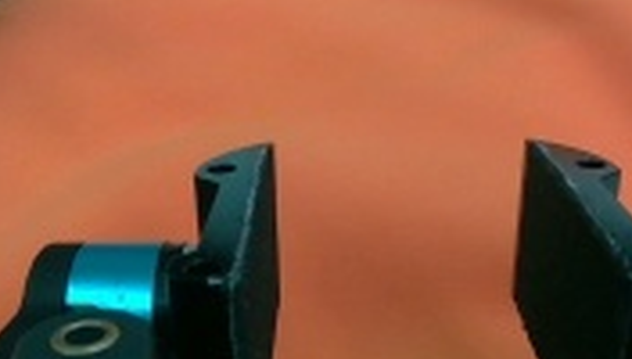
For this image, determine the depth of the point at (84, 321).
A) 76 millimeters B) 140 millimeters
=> A
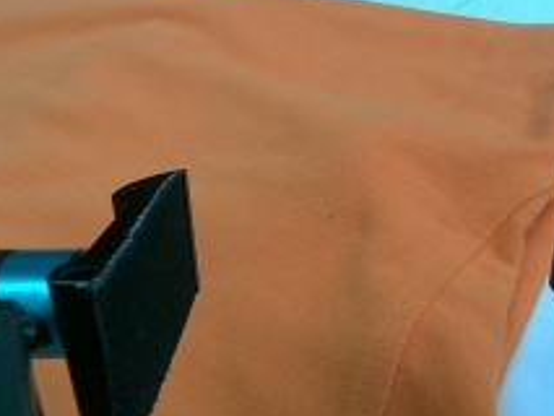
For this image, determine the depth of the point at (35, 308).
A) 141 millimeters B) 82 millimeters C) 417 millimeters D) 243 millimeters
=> B
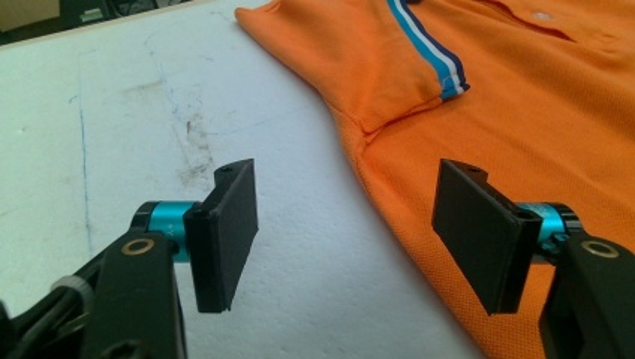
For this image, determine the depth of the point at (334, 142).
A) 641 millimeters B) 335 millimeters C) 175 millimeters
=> C
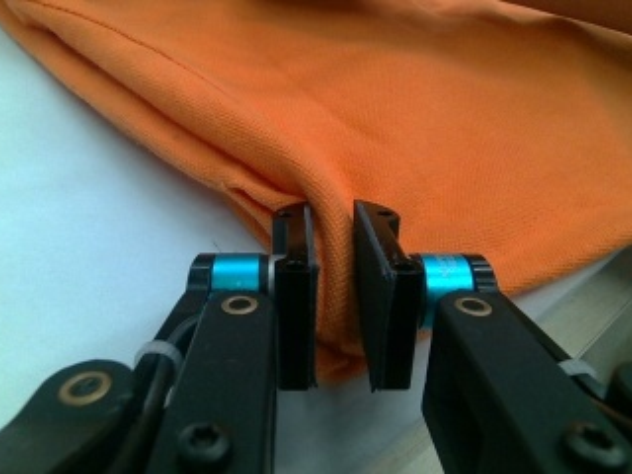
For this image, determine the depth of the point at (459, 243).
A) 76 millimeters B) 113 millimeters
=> B
